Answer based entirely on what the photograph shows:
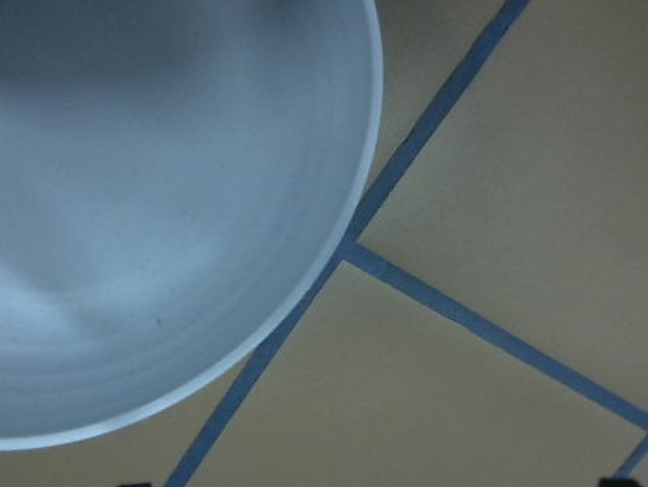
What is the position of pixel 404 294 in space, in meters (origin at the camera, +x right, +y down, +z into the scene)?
(0.039, 0.025, 0.350)

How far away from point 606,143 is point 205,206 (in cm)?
20.8

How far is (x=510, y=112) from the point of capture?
328mm

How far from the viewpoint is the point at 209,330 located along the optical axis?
0.679ft

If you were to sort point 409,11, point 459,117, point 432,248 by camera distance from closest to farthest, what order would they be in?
1. point 409,11
2. point 459,117
3. point 432,248

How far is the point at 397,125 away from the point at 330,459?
0.579 ft

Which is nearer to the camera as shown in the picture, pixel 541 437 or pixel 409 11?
pixel 409 11

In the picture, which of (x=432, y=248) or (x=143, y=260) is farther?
(x=432, y=248)

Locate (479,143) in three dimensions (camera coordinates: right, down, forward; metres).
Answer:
(0.071, -0.045, 0.329)

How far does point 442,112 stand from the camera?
32.0 centimetres

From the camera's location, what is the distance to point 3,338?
0.22 metres

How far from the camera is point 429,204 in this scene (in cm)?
33.5

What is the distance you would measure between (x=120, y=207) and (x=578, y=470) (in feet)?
1.03

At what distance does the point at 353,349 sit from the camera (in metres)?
0.35

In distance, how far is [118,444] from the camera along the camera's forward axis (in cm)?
34.3

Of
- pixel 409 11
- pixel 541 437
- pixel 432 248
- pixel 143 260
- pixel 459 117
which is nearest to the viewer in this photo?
pixel 143 260

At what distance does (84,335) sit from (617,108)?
259mm

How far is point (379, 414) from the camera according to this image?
0.37 m

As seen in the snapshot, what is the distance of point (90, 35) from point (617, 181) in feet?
0.83

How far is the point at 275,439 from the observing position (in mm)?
363

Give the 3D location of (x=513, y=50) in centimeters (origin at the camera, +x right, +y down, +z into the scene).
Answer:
(8.3, -8.5, 31.7)

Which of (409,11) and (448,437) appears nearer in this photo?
(409,11)

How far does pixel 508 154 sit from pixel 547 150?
0.065 ft
